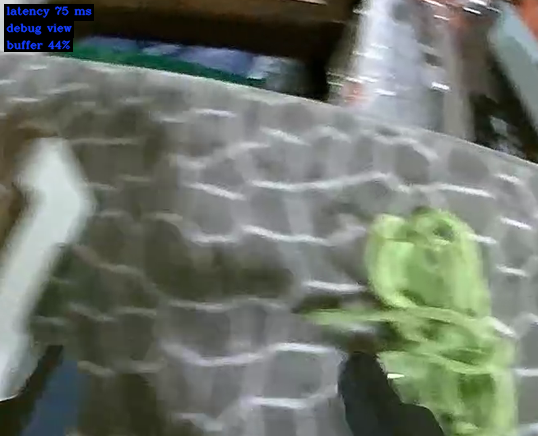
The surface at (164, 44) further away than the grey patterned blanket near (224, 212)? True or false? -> true
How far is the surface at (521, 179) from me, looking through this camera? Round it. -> 27 centimeters
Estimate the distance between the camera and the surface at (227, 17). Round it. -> 60 centimeters
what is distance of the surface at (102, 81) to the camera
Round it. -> 30 centimeters
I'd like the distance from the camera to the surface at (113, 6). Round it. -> 61 centimeters
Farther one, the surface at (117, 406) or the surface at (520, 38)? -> the surface at (520, 38)
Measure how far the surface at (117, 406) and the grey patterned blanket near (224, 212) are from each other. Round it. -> 11 centimeters
